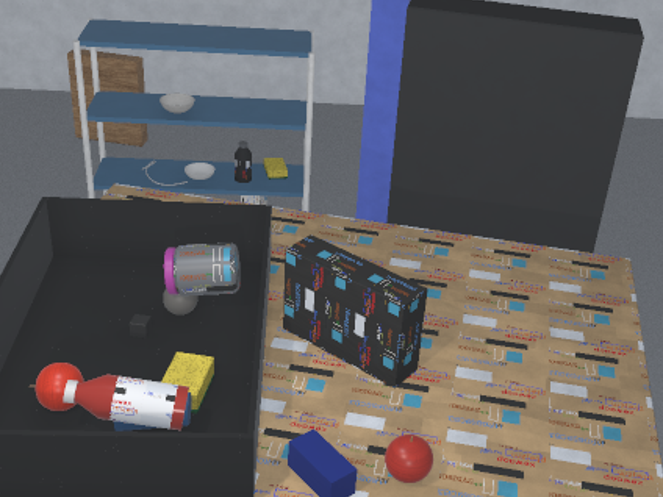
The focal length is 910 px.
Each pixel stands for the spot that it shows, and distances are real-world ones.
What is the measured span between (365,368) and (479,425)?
0.668 ft

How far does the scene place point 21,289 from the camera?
1486 mm

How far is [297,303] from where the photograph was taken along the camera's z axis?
4.840 feet

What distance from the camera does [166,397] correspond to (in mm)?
1213

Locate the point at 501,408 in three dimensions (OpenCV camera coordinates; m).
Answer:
(0.259, 0.245, 1.376)

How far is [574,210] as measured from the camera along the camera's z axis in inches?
91.14

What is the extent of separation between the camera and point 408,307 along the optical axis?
1.338 m

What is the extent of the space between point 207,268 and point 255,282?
0.672ft

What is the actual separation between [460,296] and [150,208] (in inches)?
22.61

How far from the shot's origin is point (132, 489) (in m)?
1.169

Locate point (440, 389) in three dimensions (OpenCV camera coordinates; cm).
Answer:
(17.0, 22.1, 140.8)

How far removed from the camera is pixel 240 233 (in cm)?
166.0

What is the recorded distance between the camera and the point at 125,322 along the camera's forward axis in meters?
1.514

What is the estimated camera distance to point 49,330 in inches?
58.54

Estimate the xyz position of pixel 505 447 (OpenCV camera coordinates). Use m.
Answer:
(0.253, 0.289, 1.303)
